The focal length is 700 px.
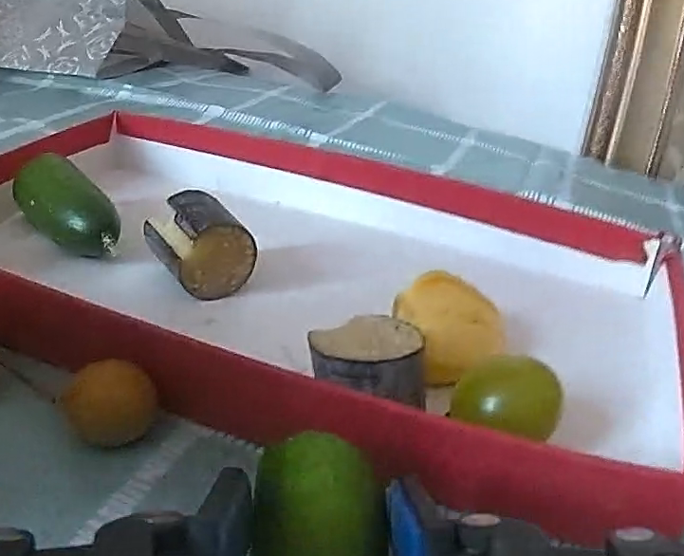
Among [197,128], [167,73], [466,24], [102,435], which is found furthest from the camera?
[466,24]

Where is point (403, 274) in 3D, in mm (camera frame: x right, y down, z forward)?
(28, -2, 323)

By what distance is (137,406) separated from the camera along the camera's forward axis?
0.194 meters

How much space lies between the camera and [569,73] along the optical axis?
74.3cm

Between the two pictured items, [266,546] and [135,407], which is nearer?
[266,546]

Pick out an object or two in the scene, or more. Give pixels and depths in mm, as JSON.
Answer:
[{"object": "red box", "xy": [305, 402], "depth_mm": 193}, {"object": "green cucumber", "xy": [316, 549], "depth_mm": 115}]

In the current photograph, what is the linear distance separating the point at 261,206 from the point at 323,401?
0.655 ft

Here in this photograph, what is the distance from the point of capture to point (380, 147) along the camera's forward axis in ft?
1.690

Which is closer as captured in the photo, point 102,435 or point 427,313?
point 102,435

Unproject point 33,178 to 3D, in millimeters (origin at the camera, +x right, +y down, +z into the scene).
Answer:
(-140, -46, 299)

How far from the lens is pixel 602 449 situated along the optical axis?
0.228 metres

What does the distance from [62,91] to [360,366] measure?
1.544ft

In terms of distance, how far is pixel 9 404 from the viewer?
0.679ft

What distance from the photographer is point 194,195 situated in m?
0.283

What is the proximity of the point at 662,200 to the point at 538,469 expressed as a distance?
434 millimetres

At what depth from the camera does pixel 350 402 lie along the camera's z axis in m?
0.187

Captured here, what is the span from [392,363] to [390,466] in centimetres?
2.9

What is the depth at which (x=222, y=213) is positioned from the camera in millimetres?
275
